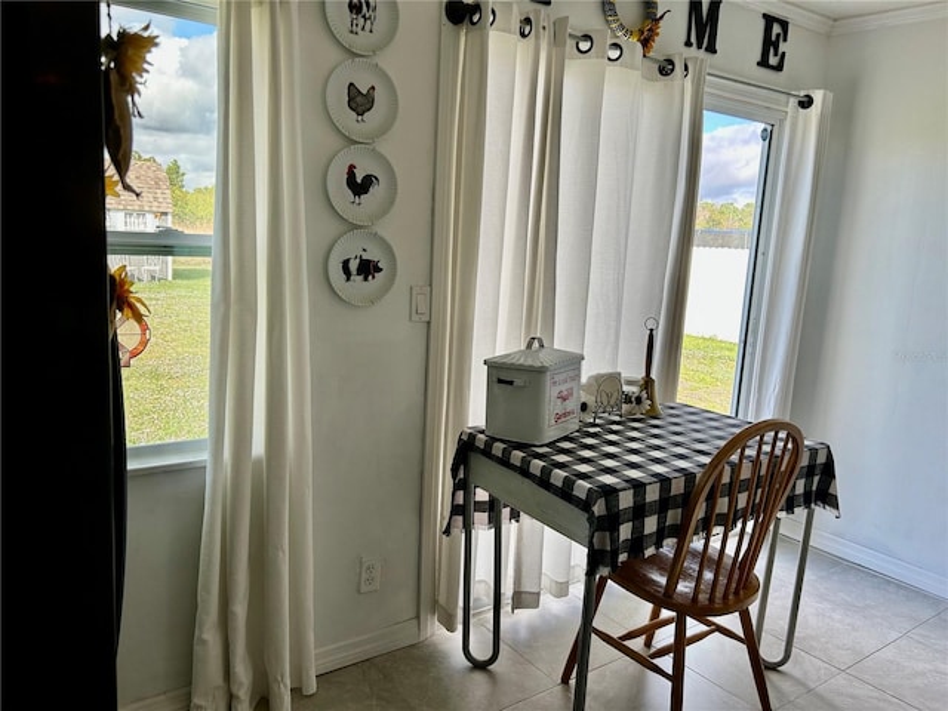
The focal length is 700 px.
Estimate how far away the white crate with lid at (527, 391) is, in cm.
196.7
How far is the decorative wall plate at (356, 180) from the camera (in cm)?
202.9
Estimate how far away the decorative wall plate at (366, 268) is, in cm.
207.2
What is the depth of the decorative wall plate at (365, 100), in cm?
199.3
